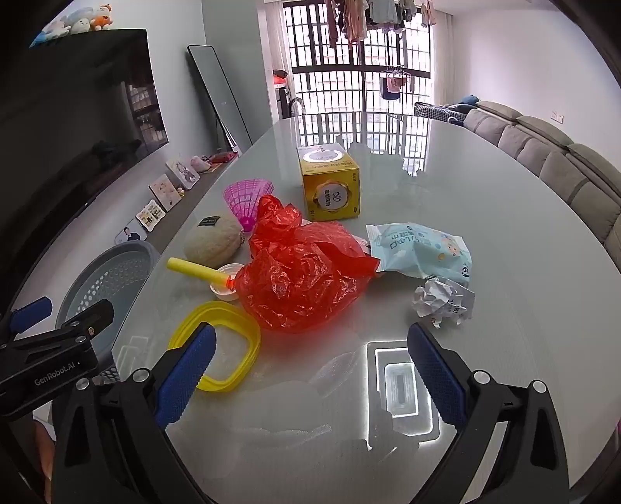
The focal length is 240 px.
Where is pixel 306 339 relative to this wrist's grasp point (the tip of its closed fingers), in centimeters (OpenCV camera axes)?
(-0.5, 2.3, 5.2)

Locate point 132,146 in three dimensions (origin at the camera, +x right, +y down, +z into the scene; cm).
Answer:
(-89.2, -58.8, 82.5)

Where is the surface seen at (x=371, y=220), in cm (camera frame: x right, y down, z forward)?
(7.4, -5.5, 28.7)

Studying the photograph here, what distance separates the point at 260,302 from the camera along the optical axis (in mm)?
150

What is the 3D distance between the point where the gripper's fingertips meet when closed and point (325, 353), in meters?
0.053

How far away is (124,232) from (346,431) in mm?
1169

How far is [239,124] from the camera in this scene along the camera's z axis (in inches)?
73.73

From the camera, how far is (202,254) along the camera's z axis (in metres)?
0.221

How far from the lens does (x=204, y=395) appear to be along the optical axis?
0.489ft

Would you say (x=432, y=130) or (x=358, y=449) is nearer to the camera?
(x=358, y=449)

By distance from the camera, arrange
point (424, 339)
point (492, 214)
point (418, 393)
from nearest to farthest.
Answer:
point (424, 339) < point (418, 393) < point (492, 214)

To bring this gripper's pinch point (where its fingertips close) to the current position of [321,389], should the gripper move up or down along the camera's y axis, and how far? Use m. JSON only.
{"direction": "down", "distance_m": 0.051}

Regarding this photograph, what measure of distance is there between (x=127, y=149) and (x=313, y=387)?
1278 mm

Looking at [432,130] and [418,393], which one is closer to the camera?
[418,393]

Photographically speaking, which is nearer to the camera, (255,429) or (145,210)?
(255,429)

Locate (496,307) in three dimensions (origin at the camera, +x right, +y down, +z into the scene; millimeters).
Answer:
(180, 42, 178)

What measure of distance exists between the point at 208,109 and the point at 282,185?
1.957 meters

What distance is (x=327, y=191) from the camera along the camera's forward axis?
0.262 metres

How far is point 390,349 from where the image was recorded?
0.168 m

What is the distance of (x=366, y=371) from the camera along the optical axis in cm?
15.8

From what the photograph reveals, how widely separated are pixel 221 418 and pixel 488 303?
0.822ft

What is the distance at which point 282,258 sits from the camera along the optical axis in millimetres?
158

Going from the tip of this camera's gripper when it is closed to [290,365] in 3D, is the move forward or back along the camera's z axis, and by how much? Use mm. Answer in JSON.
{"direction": "forward", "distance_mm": 37}

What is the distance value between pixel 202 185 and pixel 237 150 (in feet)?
2.452

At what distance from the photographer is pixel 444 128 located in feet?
2.387

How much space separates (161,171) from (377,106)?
3453 mm

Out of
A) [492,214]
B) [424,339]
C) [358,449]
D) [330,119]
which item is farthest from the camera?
[330,119]
